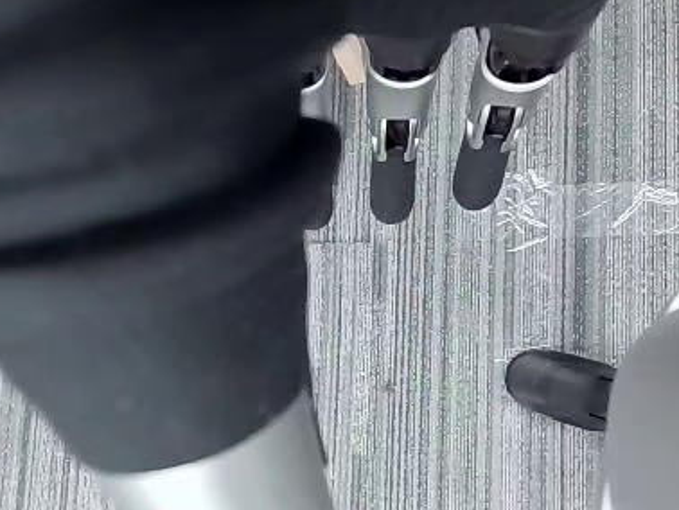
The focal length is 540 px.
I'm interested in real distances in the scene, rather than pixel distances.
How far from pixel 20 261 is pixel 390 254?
586mm

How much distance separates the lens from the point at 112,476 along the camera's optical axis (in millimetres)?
59

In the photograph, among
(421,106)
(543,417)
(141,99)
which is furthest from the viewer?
(543,417)

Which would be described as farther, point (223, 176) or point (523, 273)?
point (523, 273)

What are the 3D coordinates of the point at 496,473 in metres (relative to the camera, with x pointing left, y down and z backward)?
(-0.164, 0.229, -0.554)

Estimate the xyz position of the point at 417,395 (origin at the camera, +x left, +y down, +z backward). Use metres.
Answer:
(-0.086, 0.157, -0.593)

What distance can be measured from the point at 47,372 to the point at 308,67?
4.4cm

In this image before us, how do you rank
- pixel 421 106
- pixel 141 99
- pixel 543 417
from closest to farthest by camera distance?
1. pixel 141 99
2. pixel 421 106
3. pixel 543 417

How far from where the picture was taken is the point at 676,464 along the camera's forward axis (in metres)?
0.131

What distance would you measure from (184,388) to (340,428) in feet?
1.923

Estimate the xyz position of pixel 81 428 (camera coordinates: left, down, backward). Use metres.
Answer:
(0.028, 0.019, -0.057)

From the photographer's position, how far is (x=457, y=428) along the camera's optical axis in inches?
22.60

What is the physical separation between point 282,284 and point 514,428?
562mm

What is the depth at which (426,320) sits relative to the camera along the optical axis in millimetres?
605

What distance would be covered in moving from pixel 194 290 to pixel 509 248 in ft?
1.893

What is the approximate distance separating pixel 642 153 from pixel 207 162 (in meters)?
0.615

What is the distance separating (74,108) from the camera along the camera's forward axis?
4.7 centimetres

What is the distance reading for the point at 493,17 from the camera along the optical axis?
0.272 ft

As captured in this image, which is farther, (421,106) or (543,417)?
(543,417)

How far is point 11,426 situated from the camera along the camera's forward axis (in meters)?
0.735

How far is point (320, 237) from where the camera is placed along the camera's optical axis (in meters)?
0.658

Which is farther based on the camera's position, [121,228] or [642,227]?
[642,227]

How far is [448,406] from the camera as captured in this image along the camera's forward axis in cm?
58.1
